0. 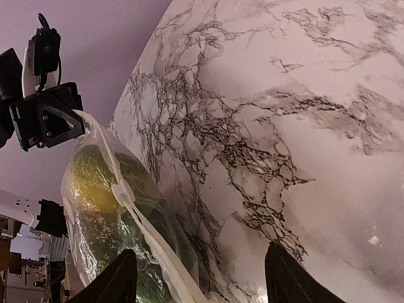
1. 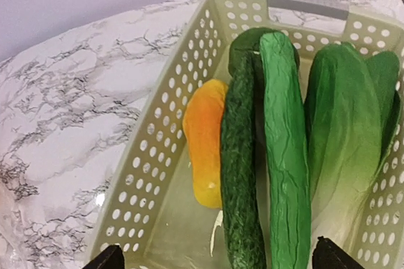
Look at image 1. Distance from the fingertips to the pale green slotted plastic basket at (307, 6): 222 millimetres.
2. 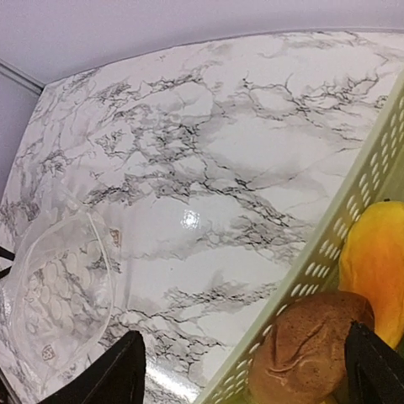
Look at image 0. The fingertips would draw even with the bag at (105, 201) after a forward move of 63 millimetres.
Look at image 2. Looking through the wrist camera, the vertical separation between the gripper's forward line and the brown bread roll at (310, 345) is 27 millimetres down.
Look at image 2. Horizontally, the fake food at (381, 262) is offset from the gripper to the right.
